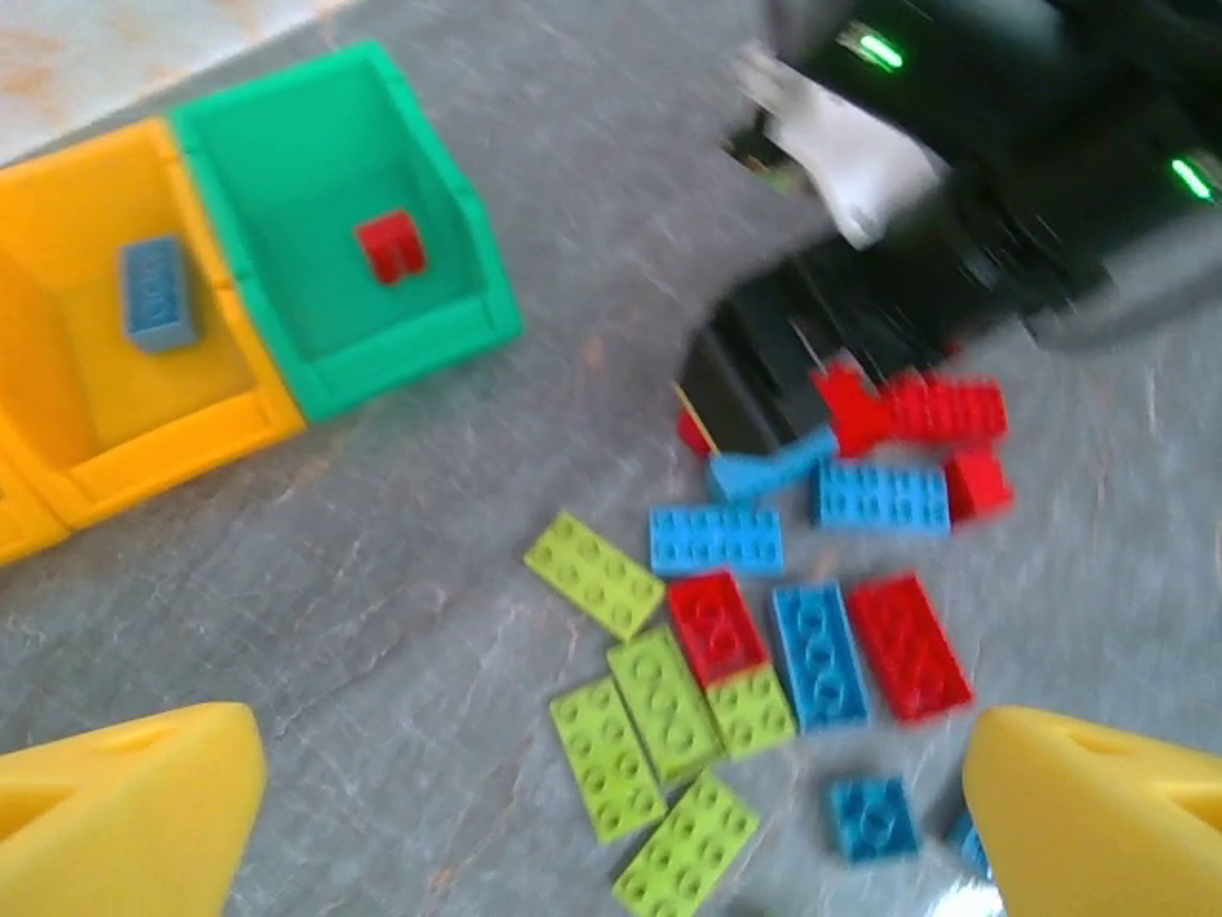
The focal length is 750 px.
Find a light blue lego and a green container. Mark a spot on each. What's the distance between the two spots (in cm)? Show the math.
Light blue lego: at (854, 495), depth ≈ 37.4 cm
Green container: at (319, 148), depth ≈ 44.0 cm
Difference across the image ≈ 35.5 cm
Depth difference = 44.0 - 37.4 = 6.6 cm
Distance = sqrt(difference across the image^2 + depth difference^2) = sqrt(35.5^2 + 6.6^2) = 36.1 cm
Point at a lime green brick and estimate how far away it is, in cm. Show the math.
Position in the image: (680, 864)
Edge pixels: (655, 831), (717, 879)
Apparent span = sqrt((717 - 655)^2 + (879 - 831)^2) = 78 px
Actual span ≈ 3.2 cm
Distance = focal length * actual span / apparent span = 750 * 3.2 / 78 = 30.8 cm
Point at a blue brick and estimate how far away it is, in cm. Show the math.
Position in the image: (821, 663)
Edge pixels: (801, 587), (836, 724)
Apparent span = sqrt((836 - 801)^2 + (724 - 587)^2) = 141 px
Actual span ≈ 6.2 cm
Distance = focal length * actual span / apparent span = 750 * 6.2 / 141 = 33.0 cm
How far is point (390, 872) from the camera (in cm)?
32.7
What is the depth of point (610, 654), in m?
0.351
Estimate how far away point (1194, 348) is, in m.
0.427
